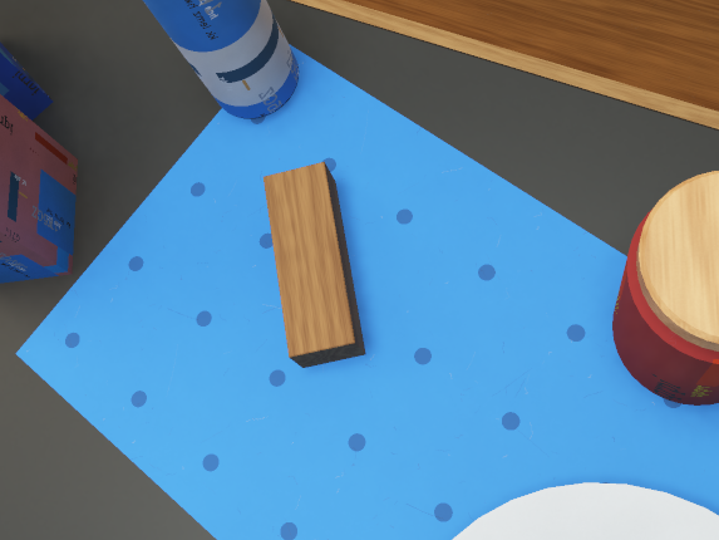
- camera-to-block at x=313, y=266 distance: 45.7 cm
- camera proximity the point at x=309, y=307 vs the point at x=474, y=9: The point at x=309, y=307
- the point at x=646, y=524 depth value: 40.1 cm
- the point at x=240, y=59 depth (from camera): 46.2 cm
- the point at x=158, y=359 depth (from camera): 48.9 cm
